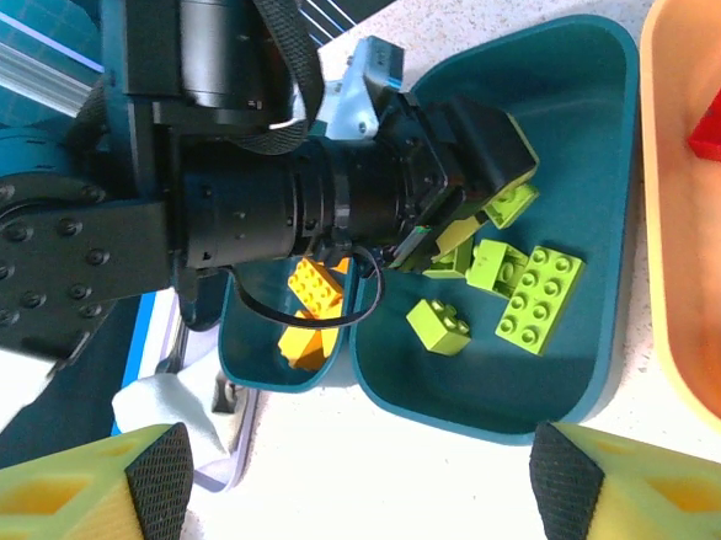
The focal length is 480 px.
[INFO] camera range to the orange tray at 684,277: 23.2 centimetres
[INFO] lens-to-surface at 473,359 distance: 33.0 centimetres
[INFO] the surface at 222,103 depth value: 17.0 centimetres
[INFO] the surface at 487,476 depth: 30.4 centimetres
